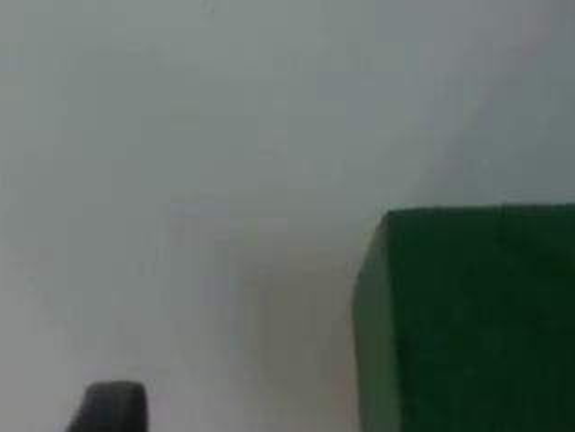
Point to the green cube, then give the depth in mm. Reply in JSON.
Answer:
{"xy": [535, 367], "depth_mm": 172}

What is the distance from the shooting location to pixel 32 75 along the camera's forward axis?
242mm

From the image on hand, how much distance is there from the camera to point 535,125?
242 millimetres

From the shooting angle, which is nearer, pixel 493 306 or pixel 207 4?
pixel 493 306

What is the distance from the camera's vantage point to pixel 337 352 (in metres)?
0.223

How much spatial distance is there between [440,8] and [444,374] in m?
0.106

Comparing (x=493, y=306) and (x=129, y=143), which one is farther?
(x=129, y=143)

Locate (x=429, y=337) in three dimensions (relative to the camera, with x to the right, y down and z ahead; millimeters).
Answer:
(21, 18, 173)

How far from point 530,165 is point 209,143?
6.6 cm

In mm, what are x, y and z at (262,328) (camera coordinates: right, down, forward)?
(-5, 22, 224)

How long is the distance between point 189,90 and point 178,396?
0.066m

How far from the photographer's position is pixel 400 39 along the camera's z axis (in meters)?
0.248

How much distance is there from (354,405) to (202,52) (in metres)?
0.083

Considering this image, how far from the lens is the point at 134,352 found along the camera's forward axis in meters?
0.221

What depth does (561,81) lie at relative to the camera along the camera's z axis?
246 mm

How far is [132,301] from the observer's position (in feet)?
0.738

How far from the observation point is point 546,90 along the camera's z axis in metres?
0.245
